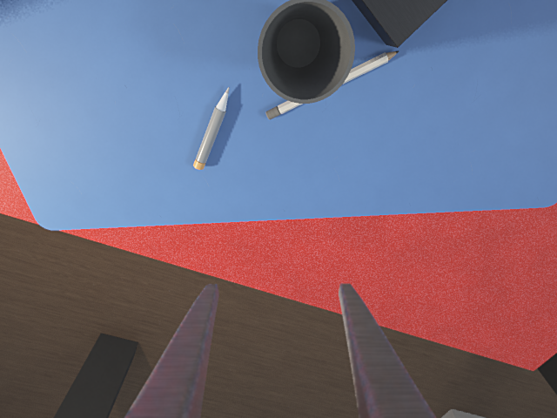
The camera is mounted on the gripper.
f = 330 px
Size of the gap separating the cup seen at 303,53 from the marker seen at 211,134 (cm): 5.4
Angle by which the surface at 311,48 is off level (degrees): 0
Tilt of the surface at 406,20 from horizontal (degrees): 0
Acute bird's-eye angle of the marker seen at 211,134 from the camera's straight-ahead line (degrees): 26
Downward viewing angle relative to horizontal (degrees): 60
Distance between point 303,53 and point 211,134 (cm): 12.2
